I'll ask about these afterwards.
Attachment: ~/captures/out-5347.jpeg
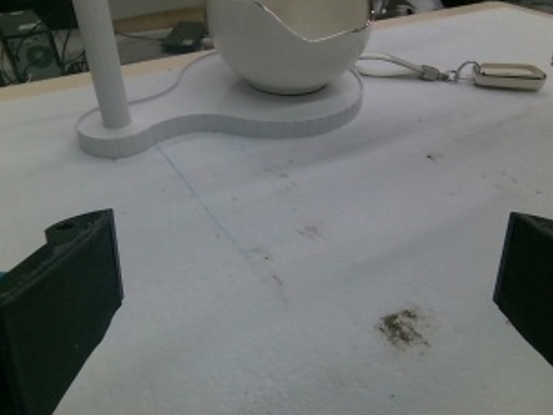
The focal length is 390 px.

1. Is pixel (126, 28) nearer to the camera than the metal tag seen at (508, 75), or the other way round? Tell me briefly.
The metal tag seen at (508, 75).
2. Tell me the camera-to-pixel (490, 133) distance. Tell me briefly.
Somewhere near 0.333 meters.
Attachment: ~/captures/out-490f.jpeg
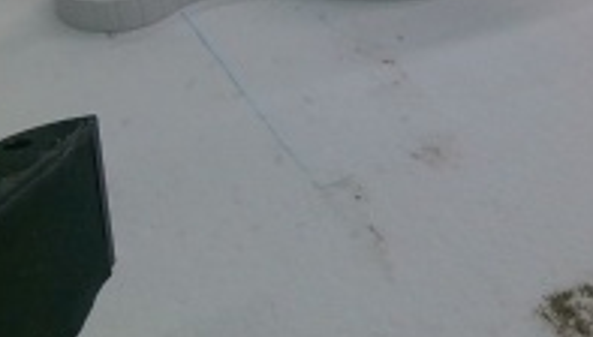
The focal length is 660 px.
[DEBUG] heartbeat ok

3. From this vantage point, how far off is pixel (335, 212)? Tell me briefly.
Estimated at 0.216 meters.
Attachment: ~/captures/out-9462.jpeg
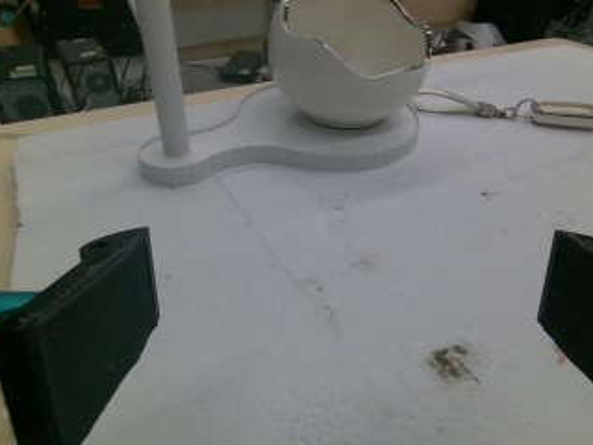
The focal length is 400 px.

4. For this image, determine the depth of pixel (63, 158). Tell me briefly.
Roughly 0.328 meters from the viewpoint.
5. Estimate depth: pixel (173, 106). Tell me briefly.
Its depth is about 0.286 meters.
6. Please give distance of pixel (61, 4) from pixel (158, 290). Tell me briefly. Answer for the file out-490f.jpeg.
Roughly 0.159 meters.
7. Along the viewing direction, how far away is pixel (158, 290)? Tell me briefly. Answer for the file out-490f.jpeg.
About 0.199 meters from the camera.
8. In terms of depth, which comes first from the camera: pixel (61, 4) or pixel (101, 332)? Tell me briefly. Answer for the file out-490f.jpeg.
pixel (101, 332)
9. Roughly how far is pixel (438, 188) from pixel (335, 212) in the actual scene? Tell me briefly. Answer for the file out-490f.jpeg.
My estimate is 0.036 meters.
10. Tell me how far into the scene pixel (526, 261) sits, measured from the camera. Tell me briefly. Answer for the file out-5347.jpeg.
0.082 meters or so.
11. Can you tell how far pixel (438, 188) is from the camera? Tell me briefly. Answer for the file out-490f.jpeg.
About 0.221 meters from the camera.
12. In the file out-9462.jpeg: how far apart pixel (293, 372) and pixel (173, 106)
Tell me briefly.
Around 0.200 meters.
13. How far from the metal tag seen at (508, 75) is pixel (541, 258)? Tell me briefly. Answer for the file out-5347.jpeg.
About 0.387 meters apart.
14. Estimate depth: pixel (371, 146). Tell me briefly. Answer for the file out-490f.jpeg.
0.236 meters.
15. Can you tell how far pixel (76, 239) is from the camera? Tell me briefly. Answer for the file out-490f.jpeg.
0.088 meters, roughly.
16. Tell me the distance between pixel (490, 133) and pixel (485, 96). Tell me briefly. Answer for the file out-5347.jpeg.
approx 0.074 meters
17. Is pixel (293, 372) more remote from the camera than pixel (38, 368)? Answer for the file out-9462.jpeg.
yep
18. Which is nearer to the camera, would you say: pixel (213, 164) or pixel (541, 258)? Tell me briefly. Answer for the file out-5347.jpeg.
The nearer one is pixel (541, 258).
